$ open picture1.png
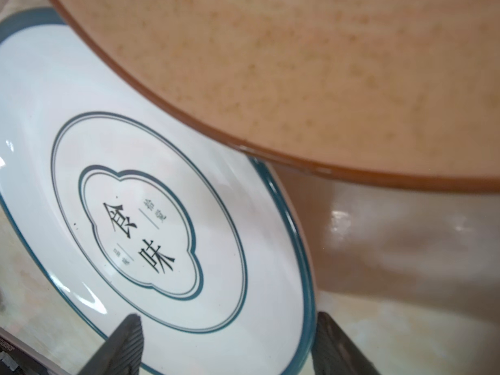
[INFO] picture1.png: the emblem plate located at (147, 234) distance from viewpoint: 129 mm
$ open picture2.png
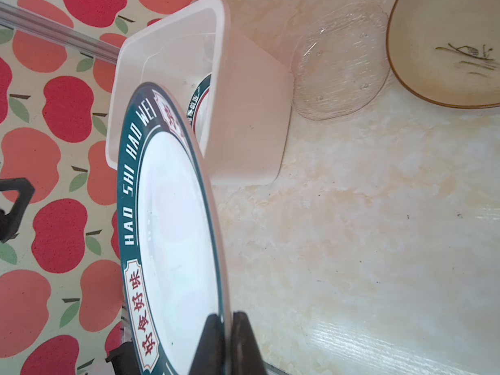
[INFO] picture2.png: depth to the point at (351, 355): 366 mm
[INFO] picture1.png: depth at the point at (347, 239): 97 mm
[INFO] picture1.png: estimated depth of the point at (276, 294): 102 mm
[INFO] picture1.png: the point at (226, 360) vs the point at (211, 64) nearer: The point at (211, 64)
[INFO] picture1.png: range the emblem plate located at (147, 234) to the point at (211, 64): 94 mm
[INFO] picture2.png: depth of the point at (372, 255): 354 mm
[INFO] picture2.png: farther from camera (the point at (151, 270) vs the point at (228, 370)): The point at (151, 270)
